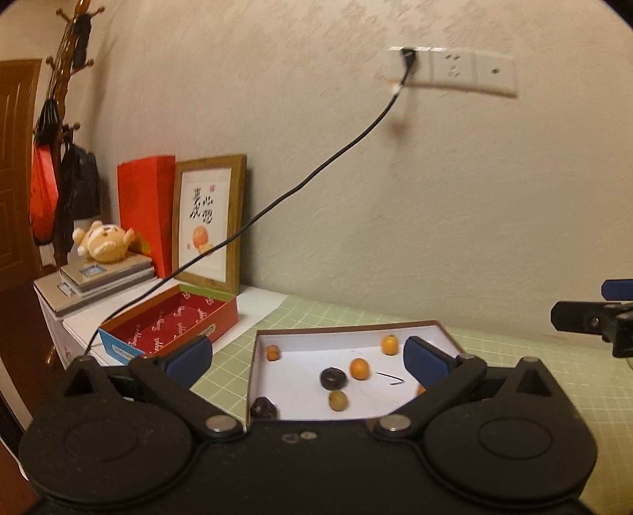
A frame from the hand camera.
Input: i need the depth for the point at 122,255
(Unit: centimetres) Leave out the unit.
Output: 76.8
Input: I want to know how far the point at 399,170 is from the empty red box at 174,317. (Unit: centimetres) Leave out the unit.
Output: 57.1
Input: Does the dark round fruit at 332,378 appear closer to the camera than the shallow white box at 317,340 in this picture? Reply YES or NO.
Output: YES
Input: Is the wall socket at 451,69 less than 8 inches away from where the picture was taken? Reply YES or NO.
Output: NO
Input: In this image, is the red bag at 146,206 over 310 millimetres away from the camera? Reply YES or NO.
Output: YES
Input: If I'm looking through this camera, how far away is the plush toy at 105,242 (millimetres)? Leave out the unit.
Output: 709
